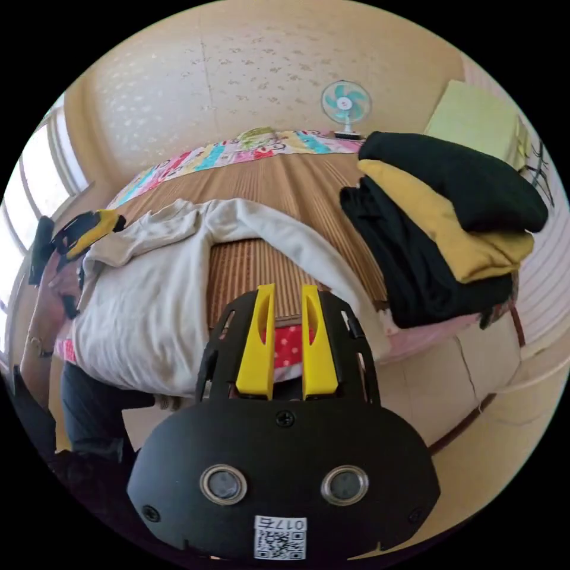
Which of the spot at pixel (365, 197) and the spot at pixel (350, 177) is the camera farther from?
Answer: The spot at pixel (350, 177)
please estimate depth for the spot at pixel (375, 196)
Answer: 30.7 cm
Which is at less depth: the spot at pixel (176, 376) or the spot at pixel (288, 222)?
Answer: The spot at pixel (176, 376)
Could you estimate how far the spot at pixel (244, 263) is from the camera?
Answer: 37.4 cm
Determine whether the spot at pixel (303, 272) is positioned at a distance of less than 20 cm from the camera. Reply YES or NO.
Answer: NO
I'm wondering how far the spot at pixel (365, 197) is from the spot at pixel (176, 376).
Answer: 59.6 cm
